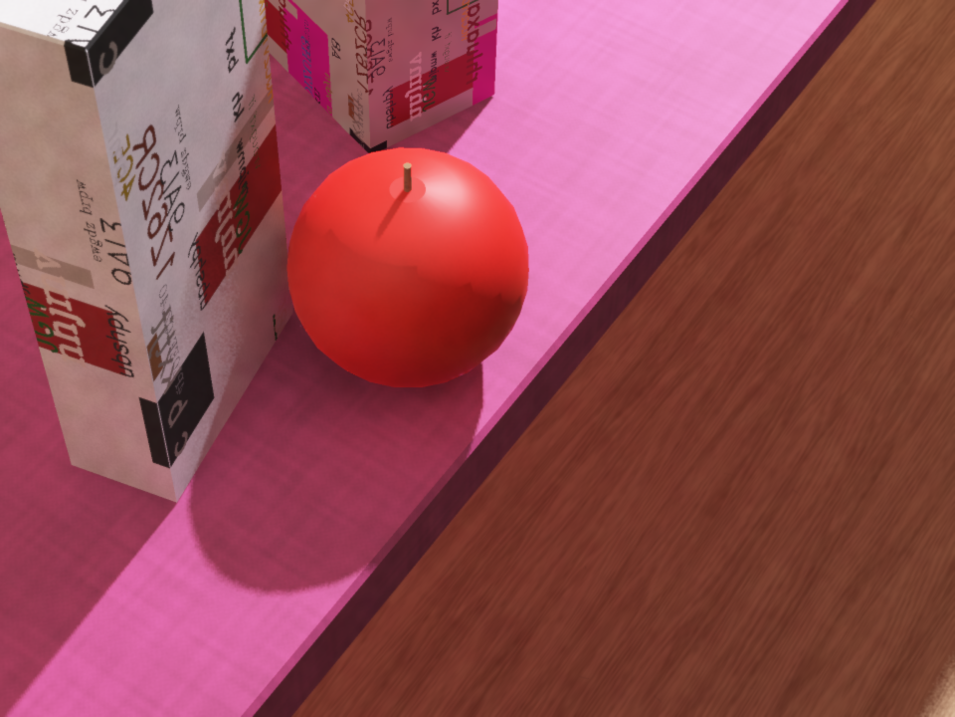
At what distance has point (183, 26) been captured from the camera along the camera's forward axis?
442 mm

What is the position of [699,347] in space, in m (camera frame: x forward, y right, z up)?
(1.626, 0.210, 0.011)

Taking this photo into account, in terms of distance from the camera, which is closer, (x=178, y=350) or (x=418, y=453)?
(x=178, y=350)

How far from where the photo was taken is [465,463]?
559 mm

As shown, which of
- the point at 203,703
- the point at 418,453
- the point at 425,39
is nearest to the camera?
the point at 203,703

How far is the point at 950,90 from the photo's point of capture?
1.858 meters

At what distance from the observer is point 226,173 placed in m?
0.499

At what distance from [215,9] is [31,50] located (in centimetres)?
6.6

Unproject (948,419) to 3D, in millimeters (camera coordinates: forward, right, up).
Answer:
(1578, 431, -56)

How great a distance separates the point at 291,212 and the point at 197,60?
0.169 metres

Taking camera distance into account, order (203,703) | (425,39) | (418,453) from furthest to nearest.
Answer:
(425,39) → (418,453) → (203,703)

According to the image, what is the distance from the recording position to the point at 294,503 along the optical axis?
0.544 metres

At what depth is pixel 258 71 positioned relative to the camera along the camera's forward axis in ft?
1.633

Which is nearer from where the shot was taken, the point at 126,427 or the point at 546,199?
the point at 126,427

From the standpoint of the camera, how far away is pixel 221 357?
540mm

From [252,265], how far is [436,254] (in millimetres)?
61

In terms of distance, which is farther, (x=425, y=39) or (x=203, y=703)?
(x=425, y=39)

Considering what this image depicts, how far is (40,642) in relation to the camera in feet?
1.676

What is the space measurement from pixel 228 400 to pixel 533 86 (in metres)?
0.192

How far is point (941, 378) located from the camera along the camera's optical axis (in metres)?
1.608

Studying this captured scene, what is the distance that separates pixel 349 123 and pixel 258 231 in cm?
11.8

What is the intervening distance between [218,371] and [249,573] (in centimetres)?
6.4

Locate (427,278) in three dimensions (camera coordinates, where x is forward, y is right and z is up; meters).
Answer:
(0.522, -0.015, 0.024)
